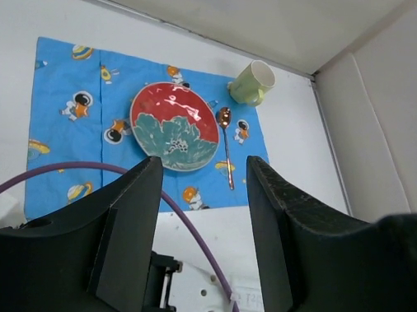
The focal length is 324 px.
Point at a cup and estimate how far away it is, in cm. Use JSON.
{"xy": [252, 81], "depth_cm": 79.7}
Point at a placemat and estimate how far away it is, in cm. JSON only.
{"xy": [64, 140], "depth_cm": 58.3}
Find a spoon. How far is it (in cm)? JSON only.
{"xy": [224, 118], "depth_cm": 81.7}
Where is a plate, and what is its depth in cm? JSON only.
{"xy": [175, 127], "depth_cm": 72.0}
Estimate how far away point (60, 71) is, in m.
0.638
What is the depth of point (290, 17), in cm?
92.9
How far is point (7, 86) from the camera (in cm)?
56.8
